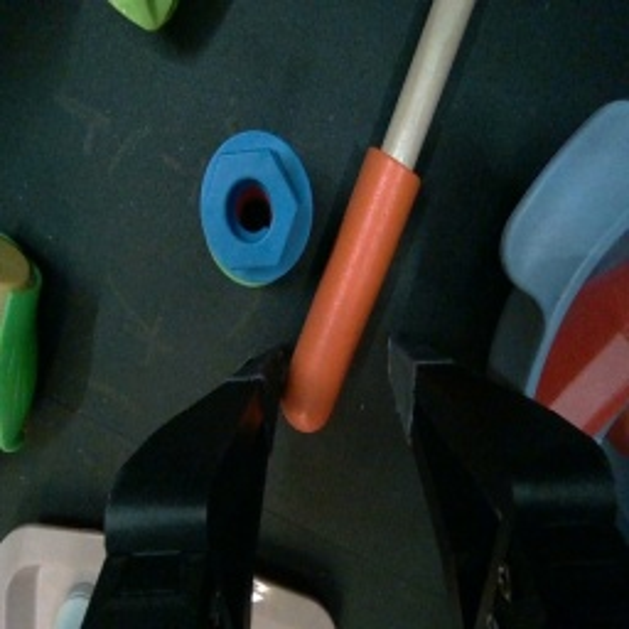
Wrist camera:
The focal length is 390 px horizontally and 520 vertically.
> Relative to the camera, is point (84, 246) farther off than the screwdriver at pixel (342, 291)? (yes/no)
yes
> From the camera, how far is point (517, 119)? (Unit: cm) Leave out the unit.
14.2
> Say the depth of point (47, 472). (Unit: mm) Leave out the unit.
168
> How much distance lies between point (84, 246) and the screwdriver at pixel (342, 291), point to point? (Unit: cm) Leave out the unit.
10.6
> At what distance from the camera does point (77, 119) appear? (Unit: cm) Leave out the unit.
14.9
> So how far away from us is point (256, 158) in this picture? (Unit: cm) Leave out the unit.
11.1
